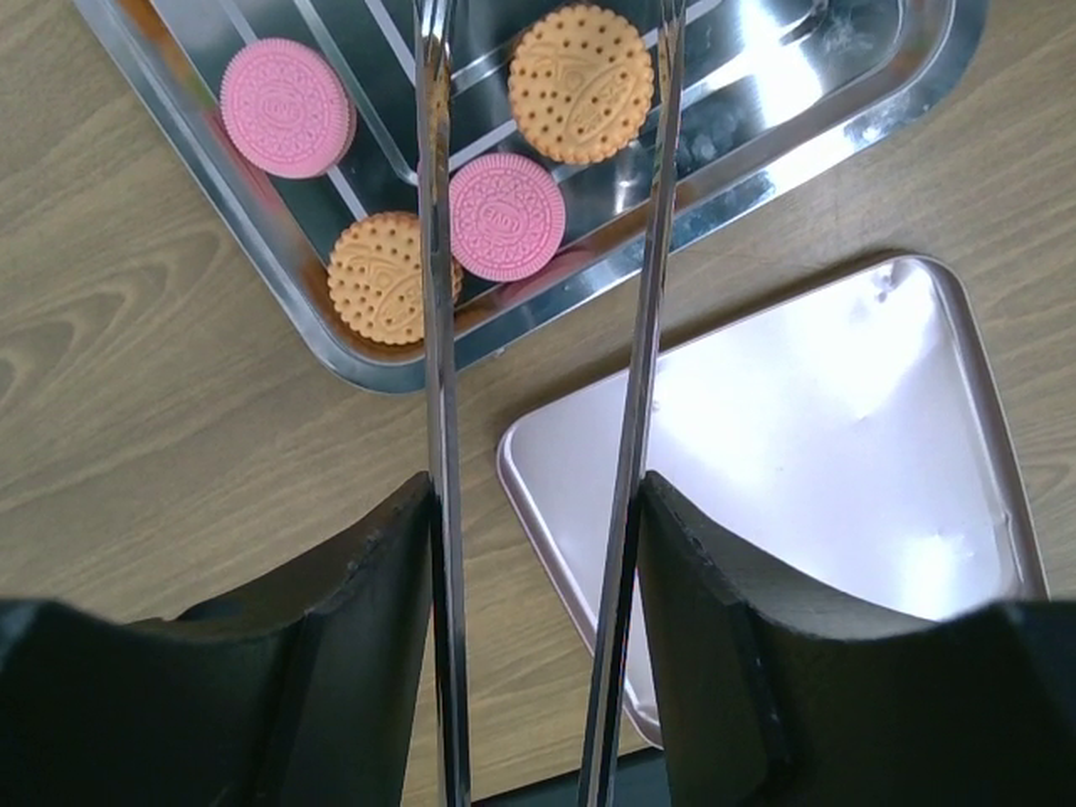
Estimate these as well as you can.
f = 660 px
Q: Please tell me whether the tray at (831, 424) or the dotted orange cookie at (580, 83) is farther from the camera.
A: the tray
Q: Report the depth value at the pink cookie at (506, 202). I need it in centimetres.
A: 23.4 cm
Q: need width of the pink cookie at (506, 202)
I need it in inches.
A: 1.6 in
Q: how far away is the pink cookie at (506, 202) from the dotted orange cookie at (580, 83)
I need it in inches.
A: 1.8 in
